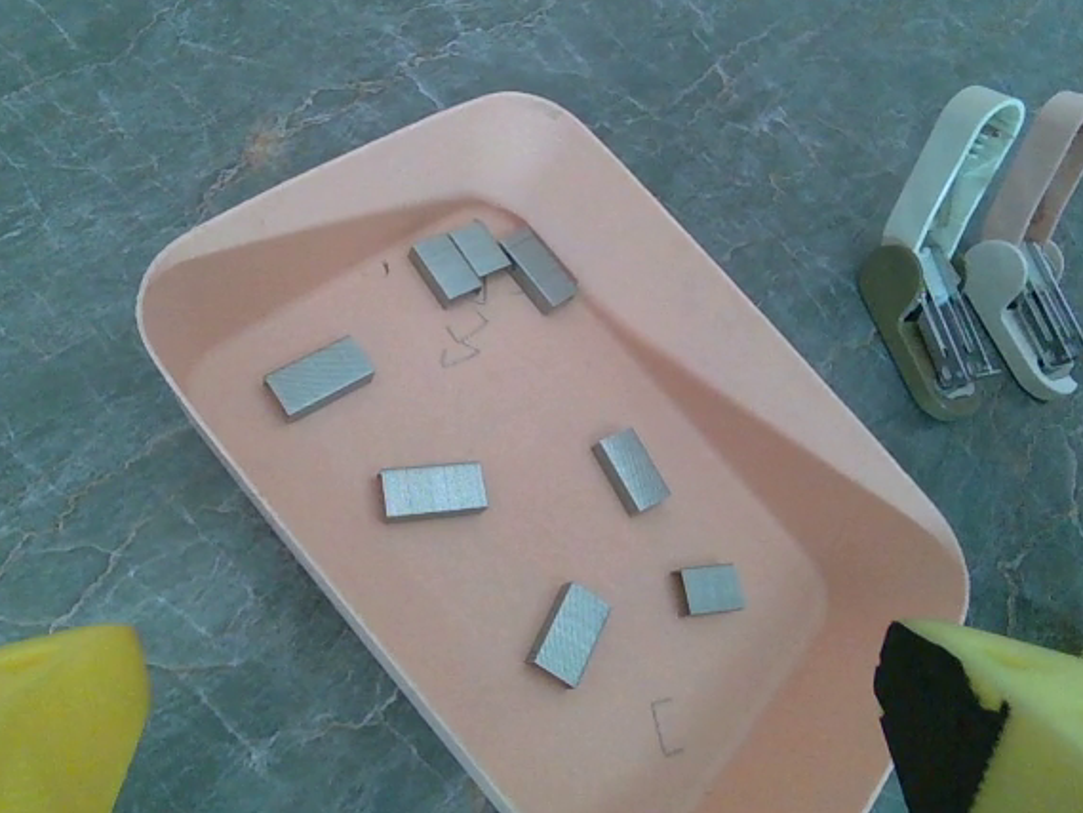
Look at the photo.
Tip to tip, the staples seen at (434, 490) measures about 2.6 cm.
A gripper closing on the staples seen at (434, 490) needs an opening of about 1.3 cm.
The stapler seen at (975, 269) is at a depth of 29.6 cm.
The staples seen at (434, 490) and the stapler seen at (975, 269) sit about 24.3 cm from each other.
